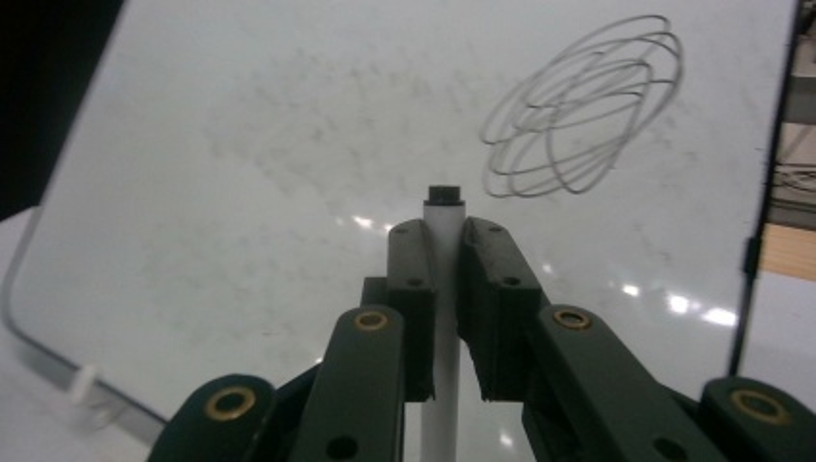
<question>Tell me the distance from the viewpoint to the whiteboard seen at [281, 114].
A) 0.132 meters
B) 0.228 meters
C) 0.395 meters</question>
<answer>B) 0.228 meters</answer>
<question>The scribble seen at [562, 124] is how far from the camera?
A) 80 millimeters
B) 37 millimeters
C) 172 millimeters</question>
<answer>C) 172 millimeters</answer>
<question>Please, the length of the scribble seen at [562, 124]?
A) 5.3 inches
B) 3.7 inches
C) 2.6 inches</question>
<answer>B) 3.7 inches</answer>
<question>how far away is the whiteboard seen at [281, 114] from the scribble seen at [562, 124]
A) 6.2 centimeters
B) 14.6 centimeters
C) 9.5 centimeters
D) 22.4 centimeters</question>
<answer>B) 14.6 centimeters</answer>
